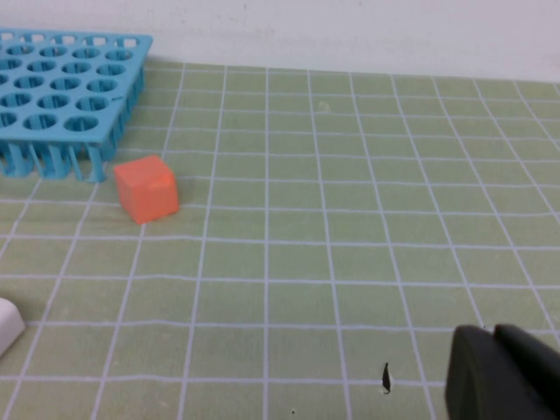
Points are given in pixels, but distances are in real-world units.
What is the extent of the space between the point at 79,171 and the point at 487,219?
13.77 inches

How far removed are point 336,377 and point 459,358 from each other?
0.760 ft

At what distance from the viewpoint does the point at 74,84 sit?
1.685ft

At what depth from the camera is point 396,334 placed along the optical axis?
354 millimetres

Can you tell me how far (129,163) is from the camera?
423 millimetres

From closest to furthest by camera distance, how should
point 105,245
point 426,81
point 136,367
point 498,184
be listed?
point 136,367 < point 105,245 < point 498,184 < point 426,81

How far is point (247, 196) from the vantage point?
458 millimetres

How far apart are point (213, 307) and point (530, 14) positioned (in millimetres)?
515

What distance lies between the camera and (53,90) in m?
0.49

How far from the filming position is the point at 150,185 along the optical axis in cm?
40.7

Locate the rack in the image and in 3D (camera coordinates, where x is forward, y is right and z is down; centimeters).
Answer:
[74, 71], at (53.7, -19.9, -14.9)

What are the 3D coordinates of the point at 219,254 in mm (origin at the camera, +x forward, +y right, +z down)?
(403, -41, 27)

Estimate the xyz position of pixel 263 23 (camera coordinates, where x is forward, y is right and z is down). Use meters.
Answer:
(0.619, -0.010, -0.228)

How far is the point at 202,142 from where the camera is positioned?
51.9 cm

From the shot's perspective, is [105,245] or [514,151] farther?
[514,151]

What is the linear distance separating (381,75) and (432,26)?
7.8 cm

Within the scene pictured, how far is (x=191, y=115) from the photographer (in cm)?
55.4

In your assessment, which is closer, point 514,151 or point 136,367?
point 136,367
